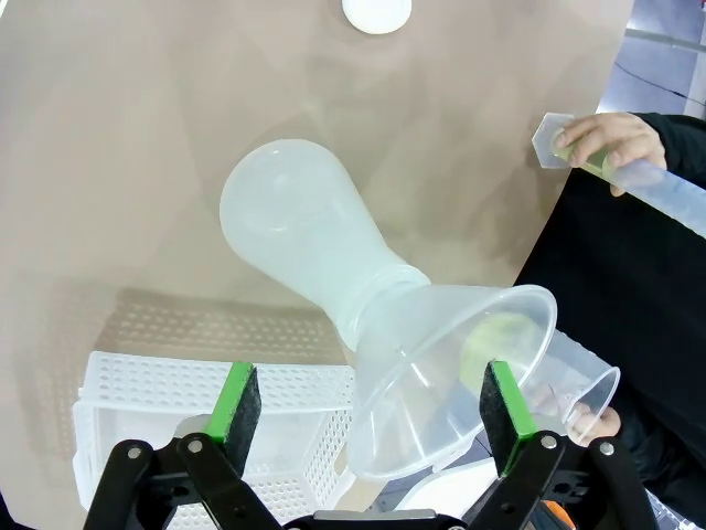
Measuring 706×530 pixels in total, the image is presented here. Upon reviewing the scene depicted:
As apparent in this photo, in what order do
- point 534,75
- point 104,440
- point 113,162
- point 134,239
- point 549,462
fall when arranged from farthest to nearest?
point 534,75 → point 104,440 → point 134,239 → point 113,162 → point 549,462

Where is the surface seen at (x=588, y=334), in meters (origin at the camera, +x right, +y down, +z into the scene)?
(0.312, 0.084, 0.466)

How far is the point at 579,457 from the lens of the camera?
3.35 inches

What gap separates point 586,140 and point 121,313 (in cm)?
42.9

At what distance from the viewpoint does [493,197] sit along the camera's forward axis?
40.9 cm

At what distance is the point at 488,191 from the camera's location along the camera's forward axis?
401 mm

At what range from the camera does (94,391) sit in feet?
0.777

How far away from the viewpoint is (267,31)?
24.0 cm

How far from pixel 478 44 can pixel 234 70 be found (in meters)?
0.220

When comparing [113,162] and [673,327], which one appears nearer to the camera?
[113,162]

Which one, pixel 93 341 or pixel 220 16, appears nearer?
pixel 220 16

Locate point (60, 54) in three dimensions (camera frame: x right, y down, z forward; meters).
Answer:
(-0.192, -0.141, 0.181)

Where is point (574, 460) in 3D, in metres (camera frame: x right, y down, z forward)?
(0.057, 0.049, 0.084)

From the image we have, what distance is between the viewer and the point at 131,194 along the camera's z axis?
25.0 cm

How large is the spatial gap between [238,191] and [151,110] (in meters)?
0.088

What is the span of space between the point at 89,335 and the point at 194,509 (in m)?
0.239

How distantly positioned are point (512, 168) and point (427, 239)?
0.128 metres

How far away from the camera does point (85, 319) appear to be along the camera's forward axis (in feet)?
0.883

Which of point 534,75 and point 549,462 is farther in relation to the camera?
point 534,75

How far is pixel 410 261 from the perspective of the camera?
39.5 cm

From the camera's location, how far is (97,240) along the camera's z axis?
0.250m

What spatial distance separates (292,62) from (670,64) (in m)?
3.212

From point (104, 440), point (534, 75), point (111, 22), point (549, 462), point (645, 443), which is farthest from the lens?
point (645, 443)
